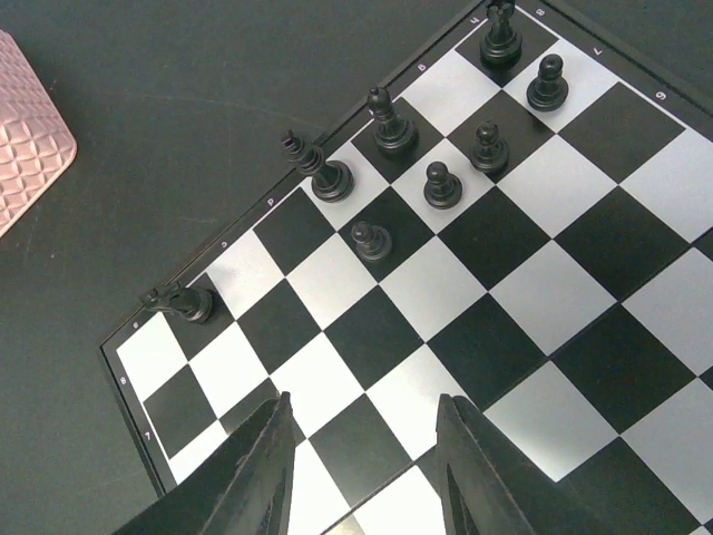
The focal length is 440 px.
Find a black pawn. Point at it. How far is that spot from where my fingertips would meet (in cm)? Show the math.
Where the fingertips would meet: pixel (364, 420), depth ≈ 9.6 cm
Black pawn: pixel (548, 89), depth ≈ 17.1 cm
Forward = object depth − fingertip depth = 17.1 − 9.6 = 7.5 cm
Right of the fingertips ≈ 7.5 cm
Down from the fingertips ≈ -10.4 cm
Straight-line distance = √(forward² + right² + down²) = √(7.5² + 7.5² + (-10.4)²) = 14.9 cm
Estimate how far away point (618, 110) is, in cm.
16.9
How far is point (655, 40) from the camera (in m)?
0.18
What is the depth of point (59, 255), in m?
0.28
